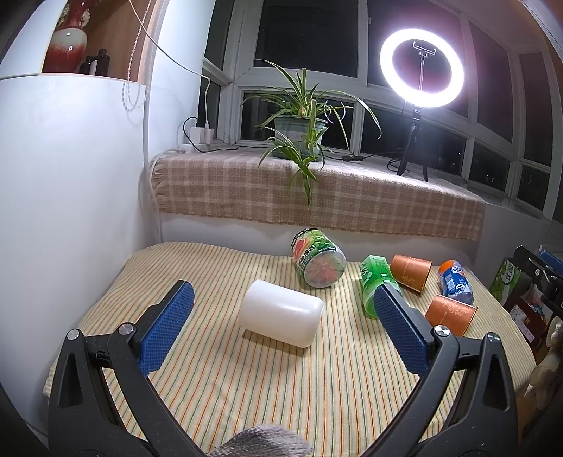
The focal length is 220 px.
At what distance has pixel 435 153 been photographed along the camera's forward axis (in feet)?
3.712

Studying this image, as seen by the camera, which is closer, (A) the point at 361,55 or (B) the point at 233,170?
(B) the point at 233,170

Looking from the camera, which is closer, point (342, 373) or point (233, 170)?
point (342, 373)

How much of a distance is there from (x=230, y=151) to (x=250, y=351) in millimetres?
547

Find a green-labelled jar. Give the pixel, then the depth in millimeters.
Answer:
[318,264], 361 millimeters

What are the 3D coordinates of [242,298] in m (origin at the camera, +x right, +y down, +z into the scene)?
(-0.066, 0.128, 0.345)

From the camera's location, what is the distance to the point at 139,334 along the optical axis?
0.198 feet

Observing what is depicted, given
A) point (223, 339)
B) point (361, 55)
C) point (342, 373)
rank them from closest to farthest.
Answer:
point (342, 373) < point (223, 339) < point (361, 55)

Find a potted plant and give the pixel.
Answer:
(303,134)

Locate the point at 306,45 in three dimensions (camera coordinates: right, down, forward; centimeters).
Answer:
(14.2, -101.8, 93.6)

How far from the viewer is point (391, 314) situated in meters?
0.084

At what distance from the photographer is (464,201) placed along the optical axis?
44.2cm

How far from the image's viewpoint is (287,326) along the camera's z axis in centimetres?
23.9

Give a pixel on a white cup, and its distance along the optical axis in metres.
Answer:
[282,316], 0.243 metres

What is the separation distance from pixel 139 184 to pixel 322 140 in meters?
1.009

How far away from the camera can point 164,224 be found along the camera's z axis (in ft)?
1.690

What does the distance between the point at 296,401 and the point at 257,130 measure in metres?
1.251

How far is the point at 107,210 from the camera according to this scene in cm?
34.8

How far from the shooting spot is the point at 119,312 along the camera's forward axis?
250mm

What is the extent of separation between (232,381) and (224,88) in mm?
1237
